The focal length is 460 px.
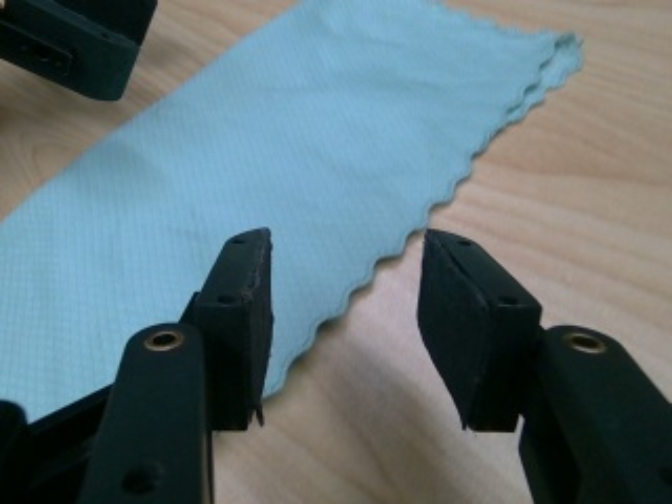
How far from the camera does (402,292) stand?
0.462ft

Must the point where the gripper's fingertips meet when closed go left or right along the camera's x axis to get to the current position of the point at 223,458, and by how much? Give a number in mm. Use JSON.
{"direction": "left", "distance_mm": 32}

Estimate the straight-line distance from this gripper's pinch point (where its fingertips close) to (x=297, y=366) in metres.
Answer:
0.034

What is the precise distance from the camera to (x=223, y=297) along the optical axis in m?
0.073

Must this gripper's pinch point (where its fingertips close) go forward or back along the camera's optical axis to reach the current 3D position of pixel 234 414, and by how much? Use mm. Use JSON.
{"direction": "back", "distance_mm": 39}

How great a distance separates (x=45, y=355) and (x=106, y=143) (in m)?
0.095

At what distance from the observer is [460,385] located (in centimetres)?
7.8

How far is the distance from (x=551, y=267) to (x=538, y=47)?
0.113 metres

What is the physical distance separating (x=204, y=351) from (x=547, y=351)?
5.0 cm

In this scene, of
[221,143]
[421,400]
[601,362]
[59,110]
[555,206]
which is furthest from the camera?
[59,110]

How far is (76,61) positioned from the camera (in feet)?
0.486

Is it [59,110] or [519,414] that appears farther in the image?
[59,110]

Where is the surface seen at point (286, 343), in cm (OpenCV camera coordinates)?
(-1.5, 2.7, 13.4)

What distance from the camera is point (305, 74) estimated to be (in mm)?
206

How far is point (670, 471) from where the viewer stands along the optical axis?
48mm

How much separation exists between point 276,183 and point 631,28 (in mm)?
170

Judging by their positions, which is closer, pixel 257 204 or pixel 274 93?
pixel 257 204

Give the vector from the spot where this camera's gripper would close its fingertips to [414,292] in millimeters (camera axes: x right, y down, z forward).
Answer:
(21, 6, 28)

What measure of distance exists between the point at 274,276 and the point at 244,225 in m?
0.025

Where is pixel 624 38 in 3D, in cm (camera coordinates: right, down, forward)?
(12.3, -9.1, 20.1)

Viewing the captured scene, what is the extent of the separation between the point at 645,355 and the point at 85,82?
19.1 cm

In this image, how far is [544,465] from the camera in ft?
0.216

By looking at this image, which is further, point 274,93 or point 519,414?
point 274,93

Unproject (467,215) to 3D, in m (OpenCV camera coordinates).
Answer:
(0.043, -0.012, 0.155)

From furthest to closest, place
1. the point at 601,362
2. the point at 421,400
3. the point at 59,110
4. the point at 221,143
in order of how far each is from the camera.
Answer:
the point at 59,110
the point at 221,143
the point at 421,400
the point at 601,362

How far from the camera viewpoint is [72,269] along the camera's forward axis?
0.514 ft

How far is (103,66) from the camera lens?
151 millimetres
